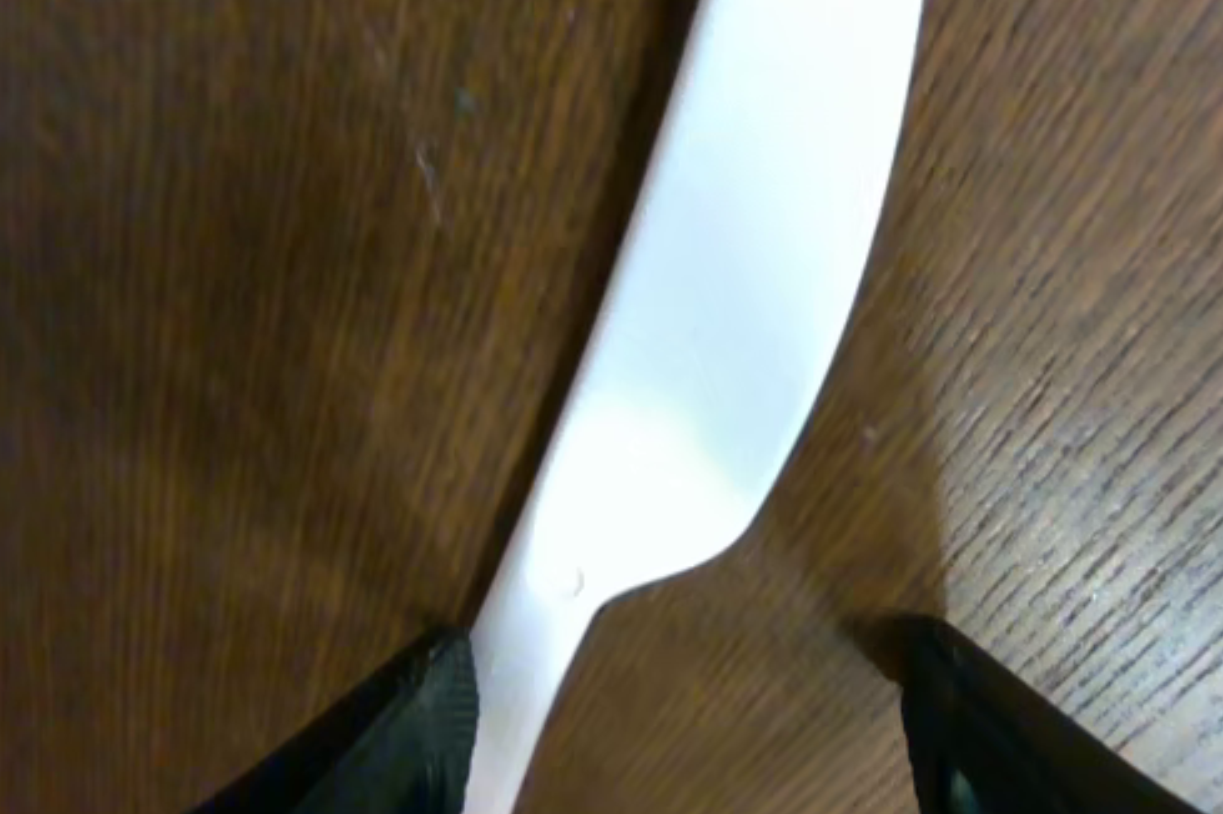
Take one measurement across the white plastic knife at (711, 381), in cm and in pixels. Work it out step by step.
Physical span ≈ 2.3 cm
Endpoints: (589, 338), (807, 416)
Span in the image = sqrt((807 - 589)^2 + (416 - 338)^2) = 232 px
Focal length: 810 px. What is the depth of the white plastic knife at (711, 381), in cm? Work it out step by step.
Depth = focal length * physical span / span in the image = 810 * 2.3 / 232 = 8.0 cm
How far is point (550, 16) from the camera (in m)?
0.066
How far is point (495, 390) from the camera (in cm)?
8.5
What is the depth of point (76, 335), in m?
0.087
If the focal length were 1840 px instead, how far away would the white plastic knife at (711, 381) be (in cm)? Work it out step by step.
Depth = focal length * physical span / span in the image = 1840 * 2.3 / 232 = 18.2 cm
